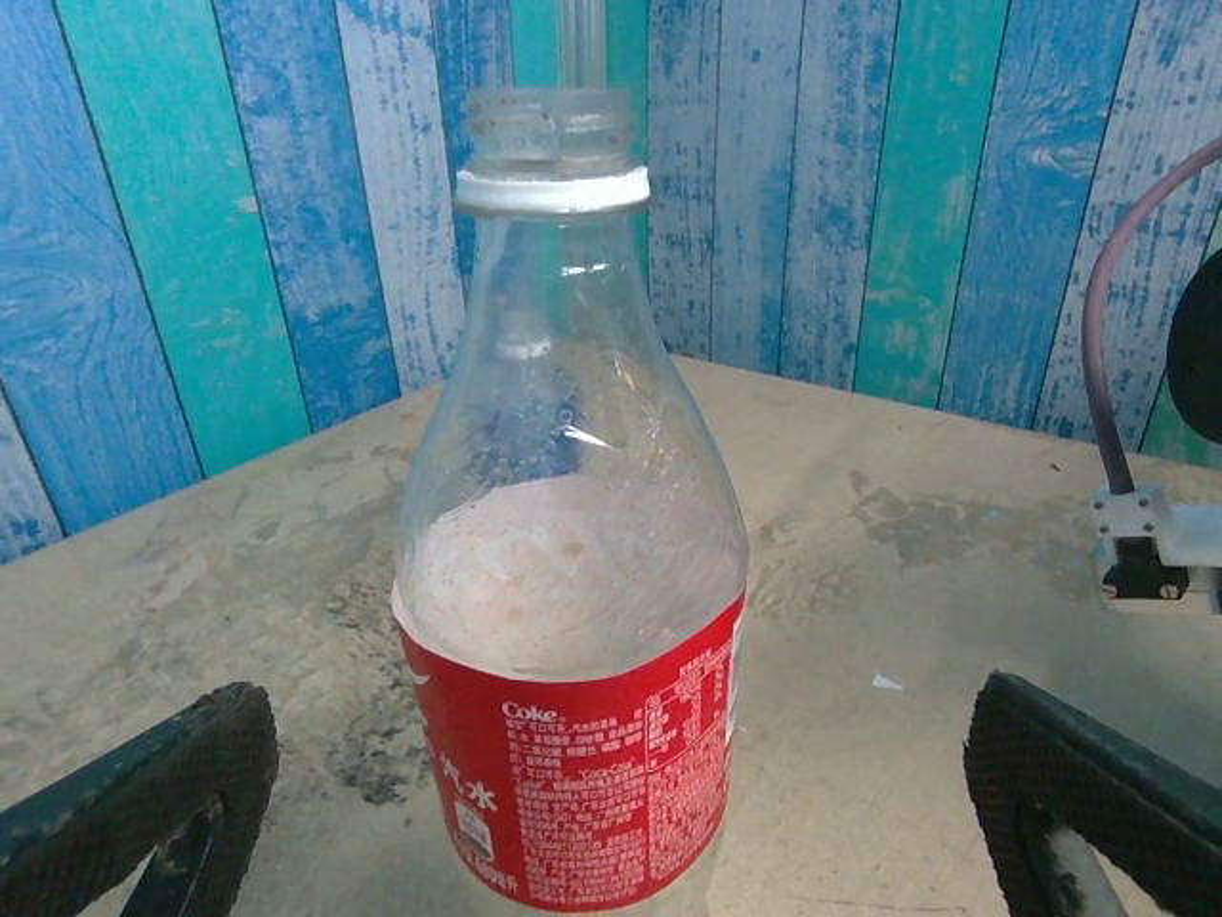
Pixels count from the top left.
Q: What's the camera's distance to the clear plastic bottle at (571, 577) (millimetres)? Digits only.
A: 122
